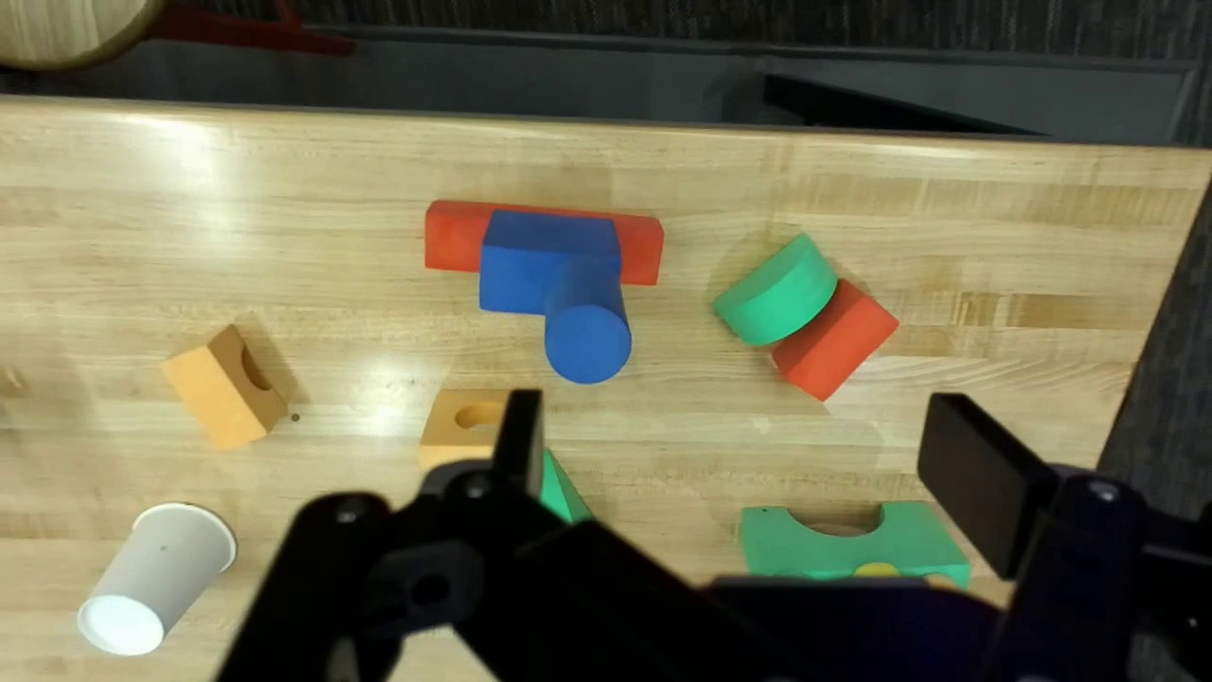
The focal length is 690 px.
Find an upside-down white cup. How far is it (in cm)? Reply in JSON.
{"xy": [160, 581], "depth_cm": 49.8}
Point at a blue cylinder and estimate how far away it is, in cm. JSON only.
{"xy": [586, 343], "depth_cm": 29.3}
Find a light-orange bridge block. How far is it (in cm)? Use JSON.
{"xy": [215, 389], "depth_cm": 46.9}
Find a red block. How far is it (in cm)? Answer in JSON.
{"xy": [837, 343], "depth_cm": 46.9}
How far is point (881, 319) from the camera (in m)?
0.462
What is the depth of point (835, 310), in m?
0.470
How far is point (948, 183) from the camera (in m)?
0.465
